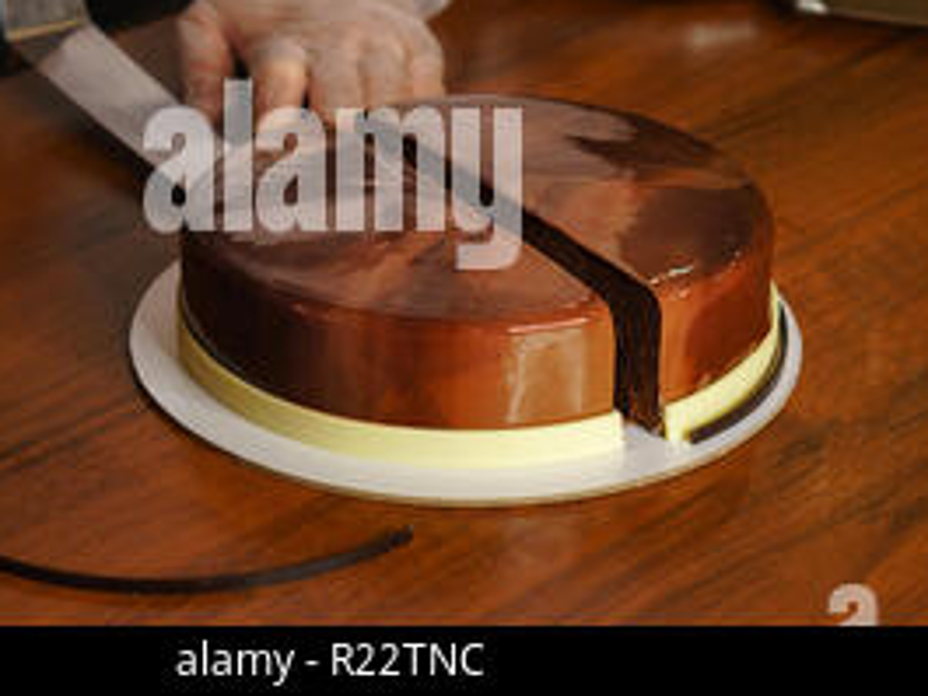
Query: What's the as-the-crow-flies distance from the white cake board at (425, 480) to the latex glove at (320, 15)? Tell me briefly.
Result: Around 31.0 cm, point to point.
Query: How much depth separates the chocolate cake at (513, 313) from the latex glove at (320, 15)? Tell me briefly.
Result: Close to 27.8 cm.
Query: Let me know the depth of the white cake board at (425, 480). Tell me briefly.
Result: Somewhere near 88.5 cm.
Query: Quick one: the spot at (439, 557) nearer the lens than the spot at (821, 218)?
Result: Yep
